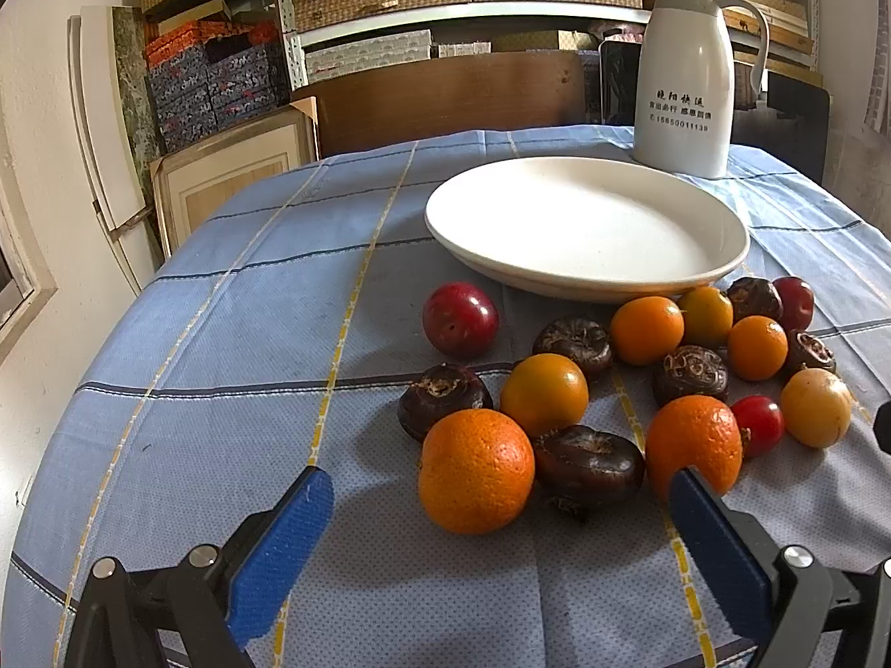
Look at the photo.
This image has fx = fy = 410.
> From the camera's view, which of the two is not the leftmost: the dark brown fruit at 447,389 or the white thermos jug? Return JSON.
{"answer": "the white thermos jug"}
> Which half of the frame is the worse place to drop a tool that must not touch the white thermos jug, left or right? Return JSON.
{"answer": "right"}
